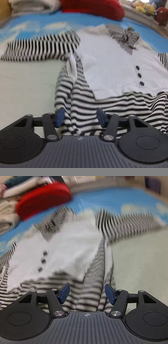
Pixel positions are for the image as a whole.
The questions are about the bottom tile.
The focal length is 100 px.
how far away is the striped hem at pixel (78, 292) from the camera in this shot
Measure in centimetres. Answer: 23.6 centimetres
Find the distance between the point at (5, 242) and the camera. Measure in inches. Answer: 26.2 inches
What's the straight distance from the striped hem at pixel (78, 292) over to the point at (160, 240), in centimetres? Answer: 34.0 centimetres
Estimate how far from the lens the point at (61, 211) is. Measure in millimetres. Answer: 512 millimetres
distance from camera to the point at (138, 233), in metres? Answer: 0.324 metres
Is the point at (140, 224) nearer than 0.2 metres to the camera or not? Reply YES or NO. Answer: NO
